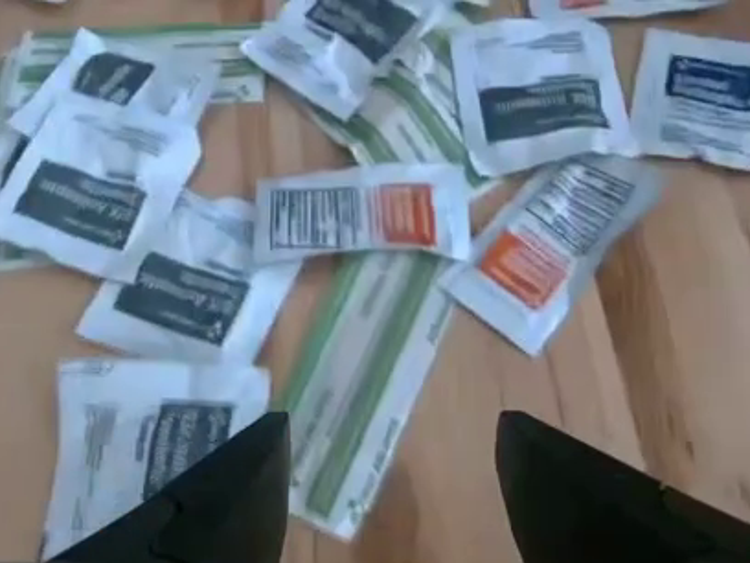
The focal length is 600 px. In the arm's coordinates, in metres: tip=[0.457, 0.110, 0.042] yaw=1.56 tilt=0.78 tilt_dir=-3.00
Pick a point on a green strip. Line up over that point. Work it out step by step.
Green strip: pixel (374, 379)
Going straight down, the gripper lands at: (411, 472)
Gap right in the picture ≈ -0.009 m
Gap up in the picture ≈ 0.024 m
Picture right, in the arm's axes = (cos(yaw), sin(yaw)) = (cos(1.56), sin(1.56)) = (0.011, 1.000)
Picture up, in the arm's axes = (-sin(yaw), cos(yaw)) = (-1.000, 0.011)
Move = gap right · picture right + gap up · picture up = -0.009 · (0.011, 1.000) + 0.024 · (-1.000, 0.011) = (-0.024, -0.009) m
Goal = tip + move = (0.457, 0.110) + (-0.024, -0.009) = (0.433, 0.101) m
Length of the move = √((-0.024)² + (-0.009)²) = 0.026 m
Lined up before moving (within 0.02 m)? 0.026 ≥ 0.02, so no
